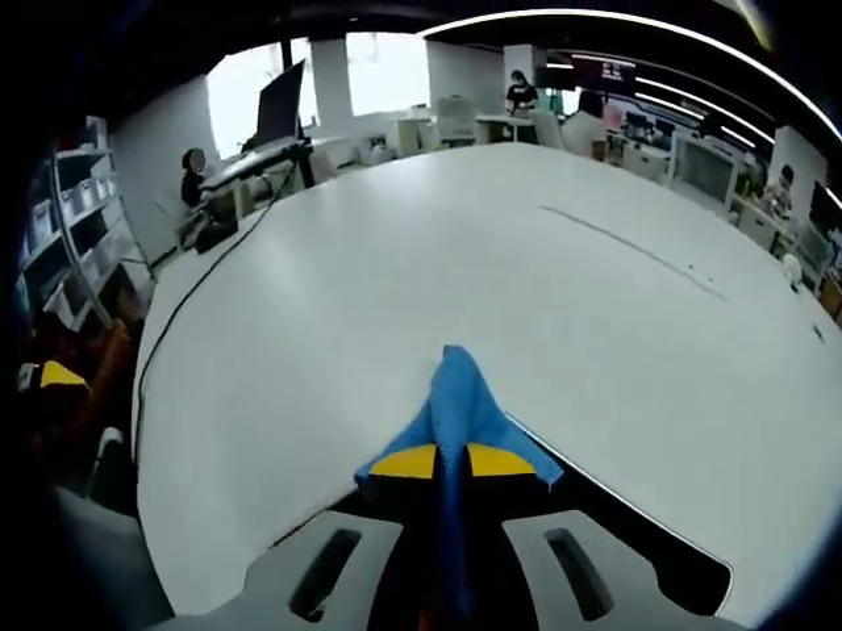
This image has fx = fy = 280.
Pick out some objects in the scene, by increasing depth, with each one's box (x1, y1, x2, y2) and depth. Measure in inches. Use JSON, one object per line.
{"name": "office chair", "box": [529, 109, 564, 150], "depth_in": 54.6}
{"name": "office chair", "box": [434, 96, 476, 147], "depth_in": 103.9}

